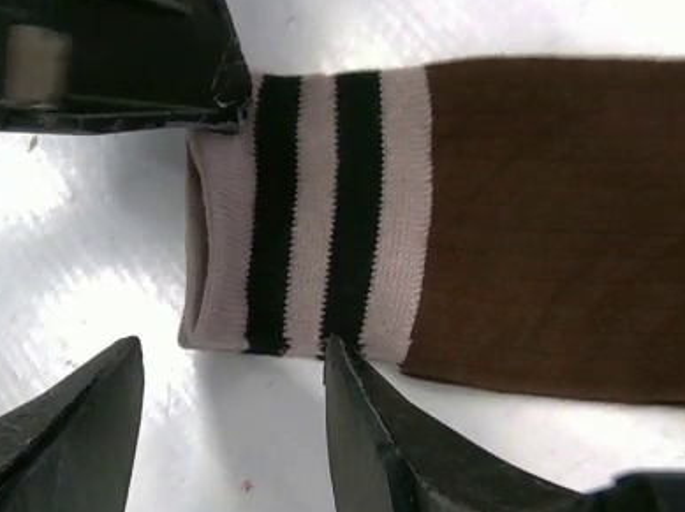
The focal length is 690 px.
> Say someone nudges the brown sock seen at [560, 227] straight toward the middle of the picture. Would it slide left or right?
Left.
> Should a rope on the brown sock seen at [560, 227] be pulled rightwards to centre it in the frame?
No.
